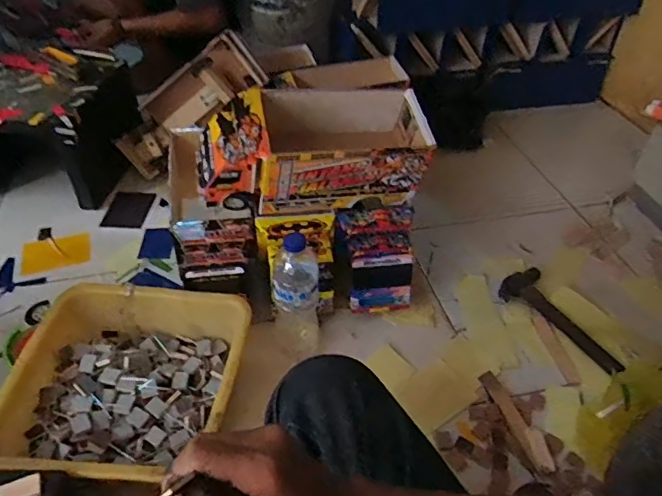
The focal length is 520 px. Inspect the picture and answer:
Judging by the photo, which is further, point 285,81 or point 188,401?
point 285,81

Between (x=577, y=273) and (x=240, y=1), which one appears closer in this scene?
(x=577, y=273)

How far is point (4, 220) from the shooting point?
103.7 cm

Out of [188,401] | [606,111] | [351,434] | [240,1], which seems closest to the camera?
[351,434]

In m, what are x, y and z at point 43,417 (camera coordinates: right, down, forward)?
(-0.358, 0.210, 0.650)

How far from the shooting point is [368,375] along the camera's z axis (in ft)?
1.764

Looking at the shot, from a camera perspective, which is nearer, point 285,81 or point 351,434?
point 351,434

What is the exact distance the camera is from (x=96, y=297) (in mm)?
746

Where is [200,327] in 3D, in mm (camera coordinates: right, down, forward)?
(-193, 117, 771)

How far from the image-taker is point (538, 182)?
1.169 m

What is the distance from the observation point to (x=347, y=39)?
4.232 ft

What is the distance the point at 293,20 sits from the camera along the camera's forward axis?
1251mm

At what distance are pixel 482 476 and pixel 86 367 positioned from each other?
54.1cm

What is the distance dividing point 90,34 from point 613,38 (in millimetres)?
1375

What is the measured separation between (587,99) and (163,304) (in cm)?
130.5

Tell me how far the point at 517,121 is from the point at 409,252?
3.099 ft

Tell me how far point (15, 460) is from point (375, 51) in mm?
1096

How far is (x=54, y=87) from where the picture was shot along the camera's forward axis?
104.7 cm

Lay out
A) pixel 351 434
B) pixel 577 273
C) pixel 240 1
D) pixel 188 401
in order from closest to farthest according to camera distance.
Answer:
pixel 351 434 < pixel 188 401 < pixel 577 273 < pixel 240 1

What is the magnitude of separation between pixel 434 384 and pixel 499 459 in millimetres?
131

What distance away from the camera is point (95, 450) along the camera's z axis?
0.635m

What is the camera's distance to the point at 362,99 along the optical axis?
0.858 meters

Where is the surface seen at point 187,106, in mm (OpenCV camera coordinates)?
(-295, -291, 1076)
